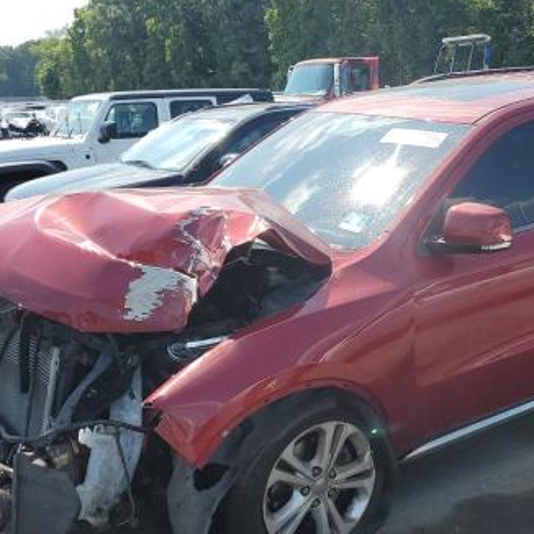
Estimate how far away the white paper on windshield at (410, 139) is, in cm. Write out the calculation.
Endpoints: (384, 134), (445, 140)
True size ~ 28.8 cm
Size in the image = sqrt((445 - 384)**2 + (140 - 134)**2) = 61 px
Focal length ~ 890 px
Depth = focal length * true size / size in the image = 890 * 28.8 / 61 = 420.2 cm
